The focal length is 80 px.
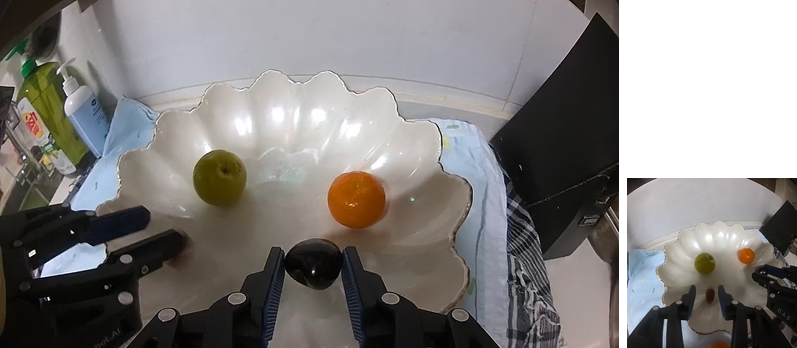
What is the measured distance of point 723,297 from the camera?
0.089 m

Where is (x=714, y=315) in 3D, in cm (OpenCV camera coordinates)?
(0.6, 9.0, 11.7)

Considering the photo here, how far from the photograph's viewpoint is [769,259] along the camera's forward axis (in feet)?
0.578

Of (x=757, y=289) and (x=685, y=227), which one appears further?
(x=685, y=227)

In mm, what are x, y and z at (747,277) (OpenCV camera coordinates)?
(91, 36, 188)

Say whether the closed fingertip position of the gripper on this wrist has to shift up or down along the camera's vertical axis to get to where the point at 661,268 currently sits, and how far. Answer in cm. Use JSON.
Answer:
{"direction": "up", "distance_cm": 3.1}

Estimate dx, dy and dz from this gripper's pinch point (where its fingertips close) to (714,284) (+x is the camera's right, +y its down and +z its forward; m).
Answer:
(0.014, 0.007, 0.050)

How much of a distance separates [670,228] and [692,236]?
78 millimetres

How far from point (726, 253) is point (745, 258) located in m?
0.062

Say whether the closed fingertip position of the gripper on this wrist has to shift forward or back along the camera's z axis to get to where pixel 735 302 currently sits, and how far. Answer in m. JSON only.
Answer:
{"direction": "back", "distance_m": 0.050}

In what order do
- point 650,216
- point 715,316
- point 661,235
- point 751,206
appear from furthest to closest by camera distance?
point 751,206 → point 661,235 → point 650,216 → point 715,316

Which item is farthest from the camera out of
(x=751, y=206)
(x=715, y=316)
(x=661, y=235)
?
(x=751, y=206)

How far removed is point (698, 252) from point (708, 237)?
0.055m

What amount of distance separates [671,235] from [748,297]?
276 mm

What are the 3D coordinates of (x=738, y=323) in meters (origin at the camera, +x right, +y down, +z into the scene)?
(0.023, 0.050, 0.051)

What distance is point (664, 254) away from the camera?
0.153 meters

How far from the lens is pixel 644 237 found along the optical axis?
176 millimetres

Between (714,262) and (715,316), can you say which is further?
(714,262)

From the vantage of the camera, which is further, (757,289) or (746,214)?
(746,214)

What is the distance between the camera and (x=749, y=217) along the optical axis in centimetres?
27.8

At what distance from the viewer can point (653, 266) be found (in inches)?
7.98

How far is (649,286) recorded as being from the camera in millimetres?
170

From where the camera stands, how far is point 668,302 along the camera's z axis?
0.312ft

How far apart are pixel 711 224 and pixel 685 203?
0.371 ft

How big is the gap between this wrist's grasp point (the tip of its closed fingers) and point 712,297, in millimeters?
35

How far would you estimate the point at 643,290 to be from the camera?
0.524 ft

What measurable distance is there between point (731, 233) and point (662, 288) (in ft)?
0.832
